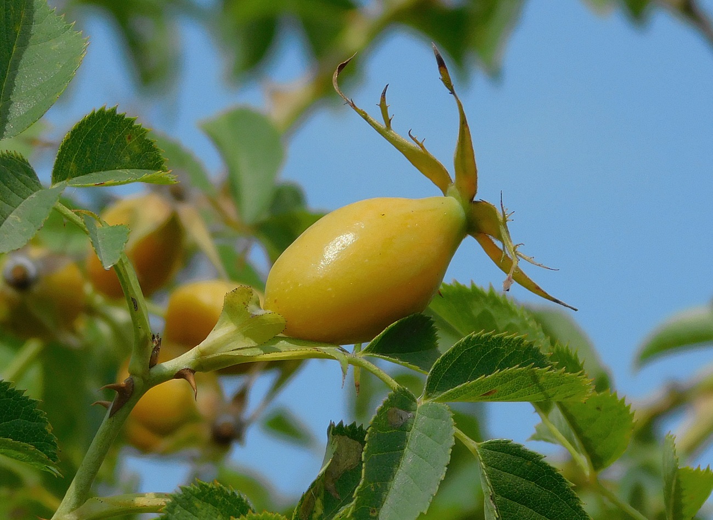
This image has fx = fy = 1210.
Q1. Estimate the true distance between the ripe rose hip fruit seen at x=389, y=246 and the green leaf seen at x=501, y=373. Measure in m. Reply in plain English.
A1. That's roughly 0.016 m.

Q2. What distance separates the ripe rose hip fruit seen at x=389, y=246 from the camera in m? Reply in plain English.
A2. About 0.111 m.

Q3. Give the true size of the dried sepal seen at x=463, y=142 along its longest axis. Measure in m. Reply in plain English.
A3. I'd say 0.015 m.

